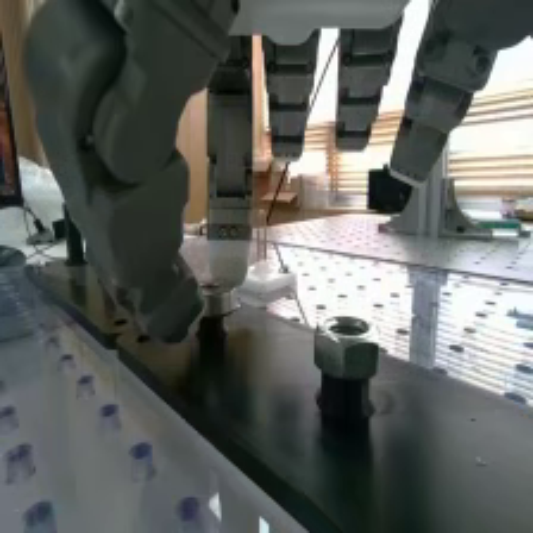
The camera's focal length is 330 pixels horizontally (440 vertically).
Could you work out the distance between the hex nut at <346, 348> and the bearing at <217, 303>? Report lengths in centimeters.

Roughly 6.5 centimeters

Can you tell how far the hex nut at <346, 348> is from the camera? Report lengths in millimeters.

Roughly 91 millimeters

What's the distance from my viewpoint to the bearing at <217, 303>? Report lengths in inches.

Roughly 5.5 inches

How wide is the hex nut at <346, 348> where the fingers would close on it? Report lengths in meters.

Roughly 0.018 meters

